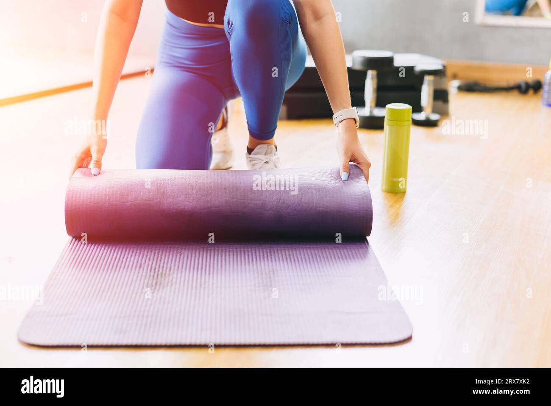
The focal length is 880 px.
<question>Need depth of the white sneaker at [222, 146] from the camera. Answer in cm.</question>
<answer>226.0 cm</answer>
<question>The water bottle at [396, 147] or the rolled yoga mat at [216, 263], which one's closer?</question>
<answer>the rolled yoga mat</answer>
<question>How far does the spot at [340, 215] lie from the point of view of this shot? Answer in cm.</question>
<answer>174.5 cm</answer>
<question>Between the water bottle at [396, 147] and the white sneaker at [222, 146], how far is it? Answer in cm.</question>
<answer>45.4 cm</answer>
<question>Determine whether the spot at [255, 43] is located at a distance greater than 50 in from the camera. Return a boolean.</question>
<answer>true</answer>
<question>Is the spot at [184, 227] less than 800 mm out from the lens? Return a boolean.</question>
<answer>false</answer>
